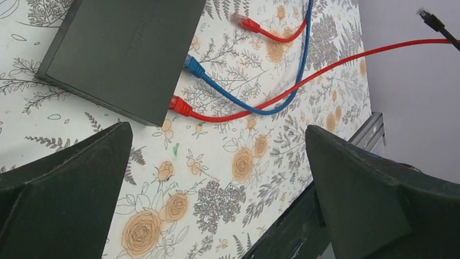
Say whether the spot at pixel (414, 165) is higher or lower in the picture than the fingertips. Lower.
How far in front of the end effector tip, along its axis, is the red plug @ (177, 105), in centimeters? 8.9 cm.
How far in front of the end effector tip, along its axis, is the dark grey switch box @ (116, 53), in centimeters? 8.6 cm.
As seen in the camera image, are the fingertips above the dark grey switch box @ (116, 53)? No.
